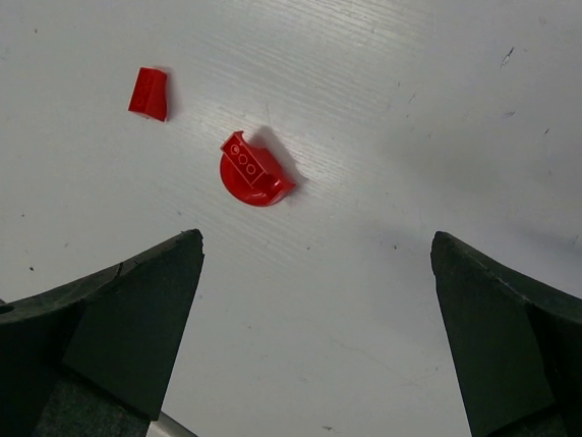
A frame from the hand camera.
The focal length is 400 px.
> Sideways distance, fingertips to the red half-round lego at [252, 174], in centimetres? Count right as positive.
-4.4
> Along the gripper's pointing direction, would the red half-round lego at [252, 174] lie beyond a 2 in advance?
yes
